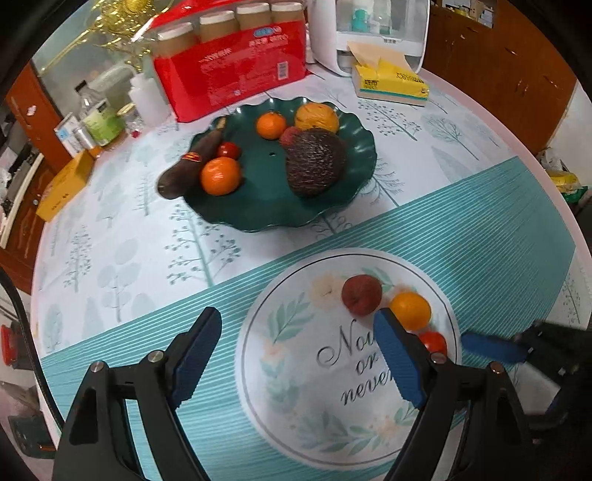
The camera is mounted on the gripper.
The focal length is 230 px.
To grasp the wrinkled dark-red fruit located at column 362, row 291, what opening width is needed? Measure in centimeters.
3.2
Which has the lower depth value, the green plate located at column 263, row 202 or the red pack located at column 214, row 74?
green plate
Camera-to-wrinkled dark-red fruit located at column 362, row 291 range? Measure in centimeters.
16.4
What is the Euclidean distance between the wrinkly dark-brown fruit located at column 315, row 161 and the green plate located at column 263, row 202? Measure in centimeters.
7.1
